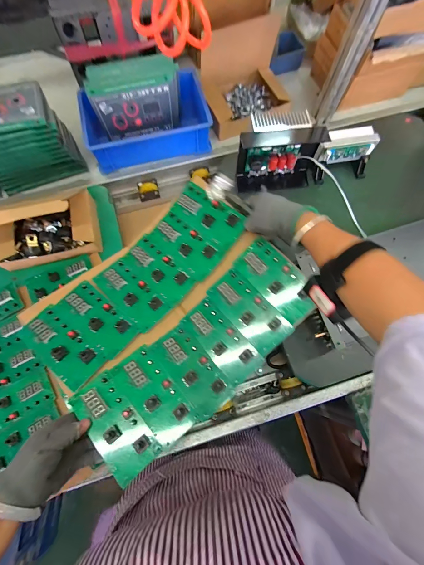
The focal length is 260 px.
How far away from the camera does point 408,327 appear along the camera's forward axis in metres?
0.216

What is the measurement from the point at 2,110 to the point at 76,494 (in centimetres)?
132.0

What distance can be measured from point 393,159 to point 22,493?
1.023 meters

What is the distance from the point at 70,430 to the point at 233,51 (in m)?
0.847

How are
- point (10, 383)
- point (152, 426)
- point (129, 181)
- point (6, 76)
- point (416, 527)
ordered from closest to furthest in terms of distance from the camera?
point (416, 527) < point (152, 426) < point (10, 383) < point (129, 181) < point (6, 76)

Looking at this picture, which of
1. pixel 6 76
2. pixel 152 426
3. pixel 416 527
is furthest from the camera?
pixel 6 76

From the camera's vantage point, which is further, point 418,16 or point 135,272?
point 418,16

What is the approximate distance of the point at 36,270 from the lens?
1.867 feet

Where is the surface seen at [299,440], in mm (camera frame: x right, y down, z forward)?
(380, 685, 1138)

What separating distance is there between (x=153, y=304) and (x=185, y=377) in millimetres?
126

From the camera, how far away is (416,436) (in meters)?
0.163

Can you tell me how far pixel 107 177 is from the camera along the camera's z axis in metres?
0.683

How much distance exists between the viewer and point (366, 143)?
58.3cm

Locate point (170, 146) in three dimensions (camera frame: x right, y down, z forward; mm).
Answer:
(-106, -346, 666)

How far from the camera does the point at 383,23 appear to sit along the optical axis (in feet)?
1.788

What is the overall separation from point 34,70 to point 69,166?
1.625 feet

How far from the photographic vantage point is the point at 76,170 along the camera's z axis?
0.651 metres

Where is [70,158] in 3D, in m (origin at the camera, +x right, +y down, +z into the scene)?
(-0.323, -0.285, 0.598)

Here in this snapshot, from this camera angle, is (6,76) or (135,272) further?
(6,76)

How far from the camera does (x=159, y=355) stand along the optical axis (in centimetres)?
40.5

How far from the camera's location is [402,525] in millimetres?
145

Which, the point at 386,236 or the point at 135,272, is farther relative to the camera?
the point at 386,236

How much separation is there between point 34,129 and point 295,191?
59.6cm
